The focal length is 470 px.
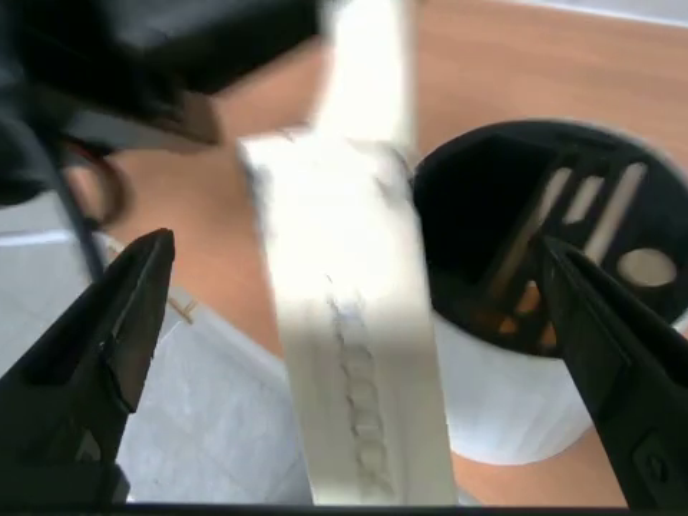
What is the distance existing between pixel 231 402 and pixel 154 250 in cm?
126.1

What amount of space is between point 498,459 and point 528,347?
0.164 metres

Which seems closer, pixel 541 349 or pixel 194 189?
pixel 541 349

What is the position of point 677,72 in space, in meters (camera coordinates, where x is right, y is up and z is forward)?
(0.365, 0.204, 0.525)

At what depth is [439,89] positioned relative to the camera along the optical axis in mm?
591

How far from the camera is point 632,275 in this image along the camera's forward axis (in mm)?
220

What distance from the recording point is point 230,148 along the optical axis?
0.610 meters

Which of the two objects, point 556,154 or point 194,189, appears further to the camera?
point 194,189

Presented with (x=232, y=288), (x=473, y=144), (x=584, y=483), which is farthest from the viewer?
(x=232, y=288)

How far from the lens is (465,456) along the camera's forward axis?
0.343m

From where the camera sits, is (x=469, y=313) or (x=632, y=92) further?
(x=632, y=92)

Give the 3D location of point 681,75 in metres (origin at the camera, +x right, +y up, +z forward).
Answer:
(0.367, 0.200, 0.521)

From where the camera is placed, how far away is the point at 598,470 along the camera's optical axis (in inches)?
12.99

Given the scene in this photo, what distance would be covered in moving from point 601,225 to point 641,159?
4.4cm

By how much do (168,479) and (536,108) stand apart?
120.9cm

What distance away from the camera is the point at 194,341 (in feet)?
4.544

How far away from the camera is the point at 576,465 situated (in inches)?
13.12

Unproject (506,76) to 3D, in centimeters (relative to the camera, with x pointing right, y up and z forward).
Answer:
(19.8, 22.3, 57.8)

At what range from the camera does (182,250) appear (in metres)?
0.527

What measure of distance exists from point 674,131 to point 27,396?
0.578 metres

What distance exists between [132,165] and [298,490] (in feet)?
2.818

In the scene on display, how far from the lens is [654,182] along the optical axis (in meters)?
0.237

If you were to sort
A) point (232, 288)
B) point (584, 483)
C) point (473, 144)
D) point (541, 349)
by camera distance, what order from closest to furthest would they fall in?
point (541, 349) → point (473, 144) → point (584, 483) → point (232, 288)
